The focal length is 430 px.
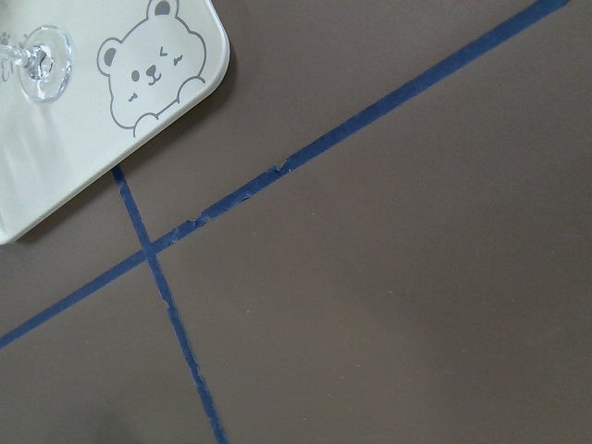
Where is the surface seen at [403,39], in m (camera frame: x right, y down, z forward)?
(0.065, -0.111, 0.263)

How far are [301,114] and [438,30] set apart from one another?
0.323ft

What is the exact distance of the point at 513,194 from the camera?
23.9 cm

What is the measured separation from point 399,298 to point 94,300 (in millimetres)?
259

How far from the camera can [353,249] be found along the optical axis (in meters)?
0.276

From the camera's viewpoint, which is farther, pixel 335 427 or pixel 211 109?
pixel 211 109

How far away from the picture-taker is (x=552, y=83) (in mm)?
231

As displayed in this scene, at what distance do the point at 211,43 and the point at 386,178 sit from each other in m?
0.165

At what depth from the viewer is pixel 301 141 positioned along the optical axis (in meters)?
0.290

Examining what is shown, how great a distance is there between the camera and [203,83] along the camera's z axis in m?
0.317

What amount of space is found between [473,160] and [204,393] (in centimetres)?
24.9

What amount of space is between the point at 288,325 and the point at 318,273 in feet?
0.141

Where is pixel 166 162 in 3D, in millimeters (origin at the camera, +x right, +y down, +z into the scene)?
(-102, -46, 336)

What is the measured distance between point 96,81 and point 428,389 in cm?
35.0

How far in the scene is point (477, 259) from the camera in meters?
0.246

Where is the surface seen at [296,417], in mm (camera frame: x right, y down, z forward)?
(-1, 134, 292)

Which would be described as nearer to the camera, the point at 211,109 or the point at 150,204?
the point at 211,109

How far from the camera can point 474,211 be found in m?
0.247

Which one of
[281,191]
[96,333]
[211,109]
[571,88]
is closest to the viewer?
[571,88]

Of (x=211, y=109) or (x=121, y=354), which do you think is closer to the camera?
(x=211, y=109)

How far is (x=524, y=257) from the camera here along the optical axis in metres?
0.237

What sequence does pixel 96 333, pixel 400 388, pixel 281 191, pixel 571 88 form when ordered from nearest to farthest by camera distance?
1. pixel 571 88
2. pixel 400 388
3. pixel 281 191
4. pixel 96 333

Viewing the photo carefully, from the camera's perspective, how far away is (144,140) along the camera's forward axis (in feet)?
1.099
